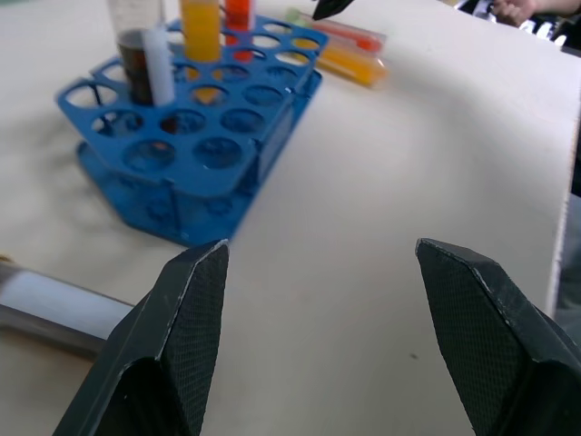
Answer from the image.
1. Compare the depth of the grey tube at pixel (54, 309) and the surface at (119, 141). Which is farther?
the surface at (119, 141)
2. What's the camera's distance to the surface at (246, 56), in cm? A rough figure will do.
30 centimeters
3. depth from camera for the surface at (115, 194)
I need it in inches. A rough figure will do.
9 inches
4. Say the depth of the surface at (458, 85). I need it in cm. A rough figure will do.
41 centimeters
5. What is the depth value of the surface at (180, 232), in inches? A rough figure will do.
8 inches
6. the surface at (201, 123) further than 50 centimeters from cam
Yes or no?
no
